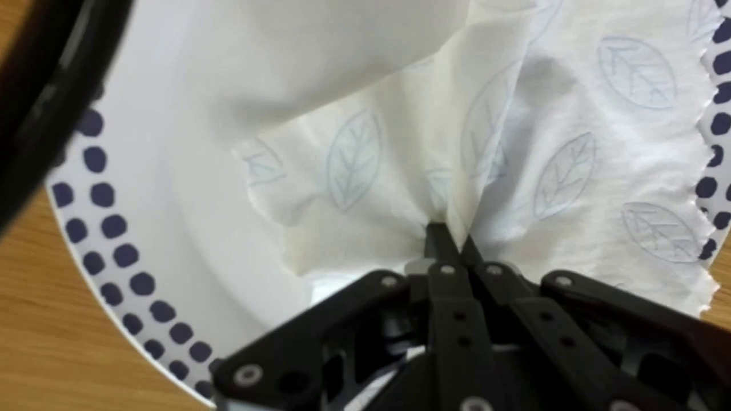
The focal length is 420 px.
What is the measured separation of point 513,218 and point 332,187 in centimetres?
7.3

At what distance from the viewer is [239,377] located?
85 millimetres

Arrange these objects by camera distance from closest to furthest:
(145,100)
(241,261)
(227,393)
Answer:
(227,393) → (145,100) → (241,261)

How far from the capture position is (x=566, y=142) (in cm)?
16.3

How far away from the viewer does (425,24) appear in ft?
0.49

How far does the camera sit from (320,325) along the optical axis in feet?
0.33

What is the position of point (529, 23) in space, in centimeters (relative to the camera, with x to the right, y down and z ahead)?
(5.6, -6.4, 14.7)

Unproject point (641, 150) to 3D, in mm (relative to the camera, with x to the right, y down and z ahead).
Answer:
(108, -22, 166)

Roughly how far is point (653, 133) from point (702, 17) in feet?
0.15

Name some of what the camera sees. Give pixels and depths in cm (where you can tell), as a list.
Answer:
- white napkin [354, 165]: 15.9 cm
- white plate [229, 308]: 17.1 cm
- black cable [62, 85]

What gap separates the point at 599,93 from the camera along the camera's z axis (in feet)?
0.53

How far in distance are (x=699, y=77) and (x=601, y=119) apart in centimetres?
4.0

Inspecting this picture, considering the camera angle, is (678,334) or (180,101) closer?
(678,334)

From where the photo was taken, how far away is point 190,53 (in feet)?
0.47

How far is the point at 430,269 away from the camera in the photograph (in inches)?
5.11

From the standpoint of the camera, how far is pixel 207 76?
14.6cm

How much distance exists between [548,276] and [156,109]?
0.459 ft

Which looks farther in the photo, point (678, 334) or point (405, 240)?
point (405, 240)
